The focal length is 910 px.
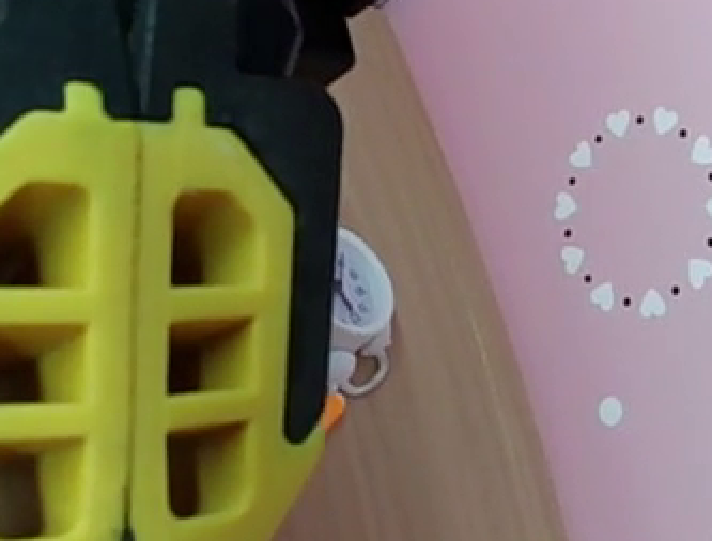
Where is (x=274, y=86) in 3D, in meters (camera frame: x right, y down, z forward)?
(-0.008, -0.020, 0.095)

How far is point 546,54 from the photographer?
0.80m

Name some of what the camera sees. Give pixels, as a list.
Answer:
- round white disc (358,304)

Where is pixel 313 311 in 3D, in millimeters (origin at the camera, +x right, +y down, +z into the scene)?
(-5, 4, 98)

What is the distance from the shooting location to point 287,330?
0.10 m

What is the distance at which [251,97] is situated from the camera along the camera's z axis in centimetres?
9.3

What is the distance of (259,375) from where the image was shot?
0.09m

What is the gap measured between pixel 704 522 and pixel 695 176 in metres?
0.26

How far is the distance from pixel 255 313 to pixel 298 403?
1.2cm

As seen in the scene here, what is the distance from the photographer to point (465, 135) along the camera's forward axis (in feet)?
2.83

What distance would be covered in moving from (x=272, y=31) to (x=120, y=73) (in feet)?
0.06

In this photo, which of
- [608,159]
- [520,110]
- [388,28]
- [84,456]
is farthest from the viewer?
[388,28]

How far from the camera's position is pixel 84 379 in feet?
0.26

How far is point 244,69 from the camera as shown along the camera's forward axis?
0.315ft

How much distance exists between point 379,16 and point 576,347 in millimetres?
415

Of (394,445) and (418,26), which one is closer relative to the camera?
(394,445)

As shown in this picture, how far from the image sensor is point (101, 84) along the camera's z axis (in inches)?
3.29
